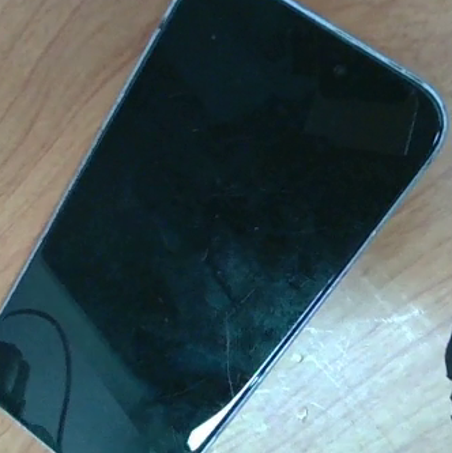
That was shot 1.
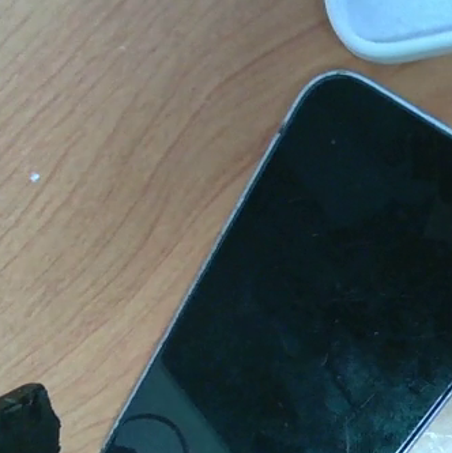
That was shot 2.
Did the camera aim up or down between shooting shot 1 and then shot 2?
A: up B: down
A
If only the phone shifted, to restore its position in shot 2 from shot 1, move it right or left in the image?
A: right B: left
A
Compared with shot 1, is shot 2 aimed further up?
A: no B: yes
B
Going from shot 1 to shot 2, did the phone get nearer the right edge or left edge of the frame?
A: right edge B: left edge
A
